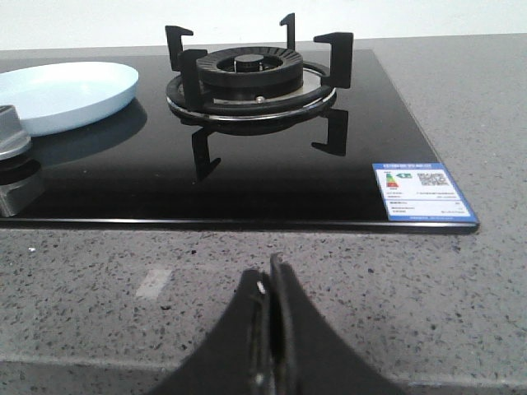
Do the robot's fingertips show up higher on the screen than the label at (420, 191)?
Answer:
No.
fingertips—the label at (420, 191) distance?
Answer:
6.5 in in a straight line.
